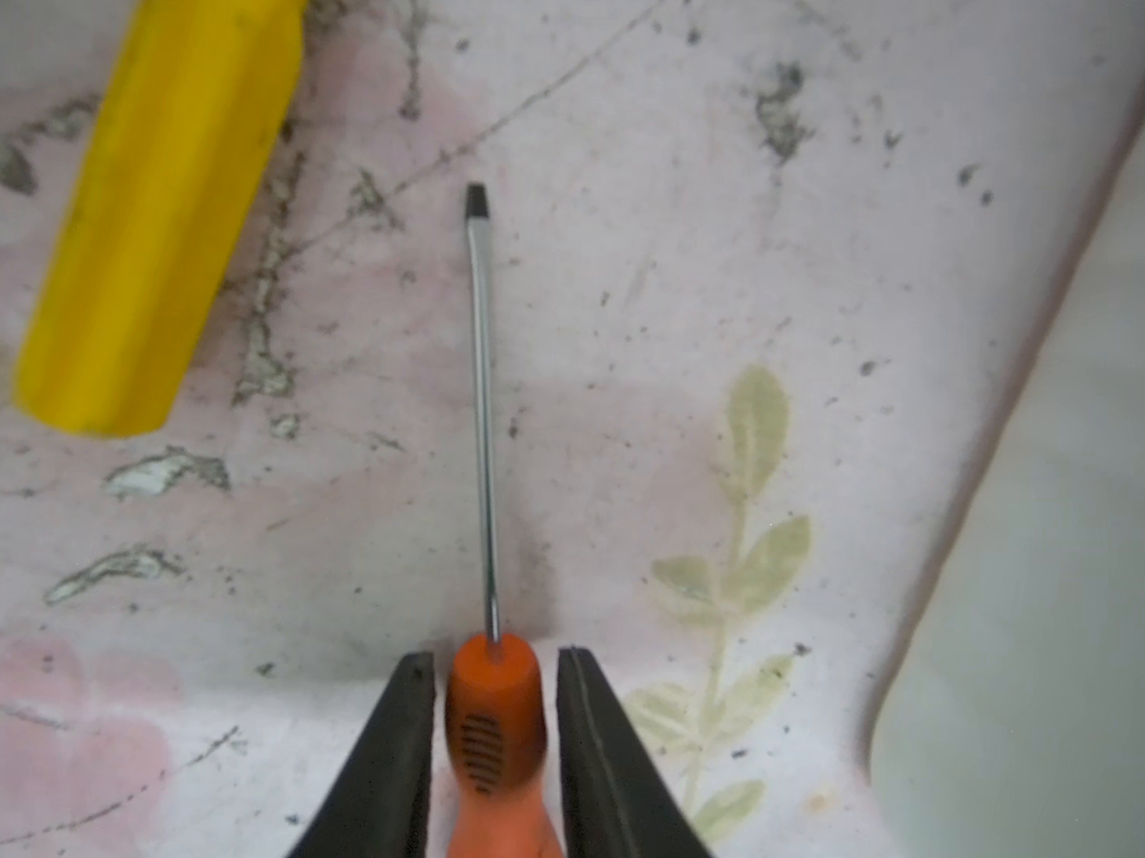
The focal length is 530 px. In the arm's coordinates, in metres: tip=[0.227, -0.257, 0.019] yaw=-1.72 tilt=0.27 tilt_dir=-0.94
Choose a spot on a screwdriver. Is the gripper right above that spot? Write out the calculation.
Screwdriver: at (493, 704)
Spot straight below the gripper: (488, 648)
Gap right in the image: about -0.002 m
Gap up in the image: about 0.006 m (as if seen from straight overhead; perspective puts the point's pixel below the landing spot)
Image right, in the arm's axes = (cos(yaw), sin(yaw)) = (cos(-1.72), sin(-1.72)) = (-0.149, -0.989)
Image up, in the arm's axes = (-sin(yaw), cos(yaw)) = (0.989, -0.149)
Move = gap right * image right + gap up * image up = -0.002 * (-0.149, -0.989) + 0.006 * (0.989, -0.149) = (0.006, 0.001) m
Goal = tip + move = (0.227, -0.257) + (0.006, 0.001) = (0.233, -0.256) m
Length of the move = sqrt(0.006^2 + 0.001^2) = 0.006 m
Lined up (within 0.02 m)? 0.006 < 0.02, so yes
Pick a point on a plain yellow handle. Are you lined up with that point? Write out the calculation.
Plain yellow handle: at (211, 57)
Spot straight below the gripper: (488, 648)
Gap right in the image: about -0.032 m
Gap up in the image: about 0.090 m
Image right, in the arm's axes = (cos(yaw), sin(yaw)) = (cos(-1.72), sin(-1.72)) = (-0.149, -0.989)
Image up, in the arm's axes = (-sin(yaw), cos(yaw)) = (0.989, -0.149)
Move = gap right * image right + gap up * image up = -0.032 * (-0.149, -0.989) + 0.090 * (0.989, -0.149) = (0.094, 0.018) m
Goal = tip + move = (0.227, -0.257) + (0.094, 0.018) = (0.321, -0.239) m
Length of the move = sqrt(0.094^2 + 0.018^2) = 0.096 m
Lined up (within 0.02 m)? 0.096 >= 0.02, so no
